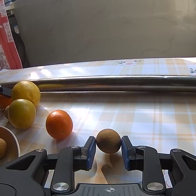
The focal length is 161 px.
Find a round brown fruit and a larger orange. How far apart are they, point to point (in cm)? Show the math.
Round brown fruit: at (108, 141), depth ≈ 13.1 cm
Larger orange: at (59, 124), depth ≈ 19.0 cm
Difference across the image ≈ 6.0 cm
Depth difference = 19.0 - 13.1 = 5.9 cm
Distance = √(difference across the image² + depth difference²) = √(6.0² + 5.9²) = 8.4 cm
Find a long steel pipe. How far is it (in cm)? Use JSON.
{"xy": [137, 80], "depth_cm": 25.5}
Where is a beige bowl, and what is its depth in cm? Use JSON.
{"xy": [13, 138], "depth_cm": 17.2}
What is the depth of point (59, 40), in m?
1.466
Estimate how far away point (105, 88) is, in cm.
27.2
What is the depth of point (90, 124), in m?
0.221
